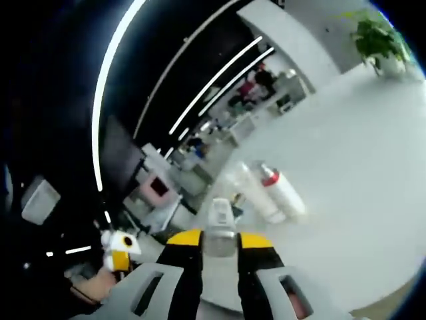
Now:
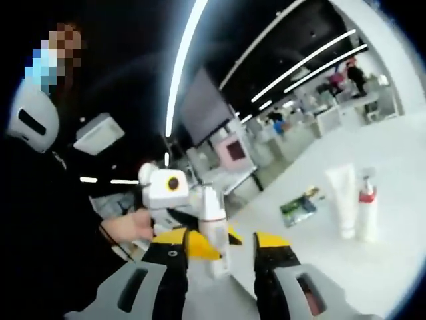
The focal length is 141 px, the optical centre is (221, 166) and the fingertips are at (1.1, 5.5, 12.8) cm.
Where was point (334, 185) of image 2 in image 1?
[236, 184]
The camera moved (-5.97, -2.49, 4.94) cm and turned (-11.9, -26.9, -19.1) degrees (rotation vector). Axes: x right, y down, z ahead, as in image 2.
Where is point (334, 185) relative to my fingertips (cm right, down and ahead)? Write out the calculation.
In image 1: (236, 184)
Lens distortion: too large to triangulate
Depth by eye ~ 20.5 cm
Right of the camera ~ 21.6 cm
Down from the camera ~ 3.6 cm
Offset = (right, down, depth) - fingertips = (21.6, 3.6, 20.5) - (1.1, 5.5, 12.8) = (20.5, -1.9, 7.7) cm
If I closed now, would that point be between the fingertips? no
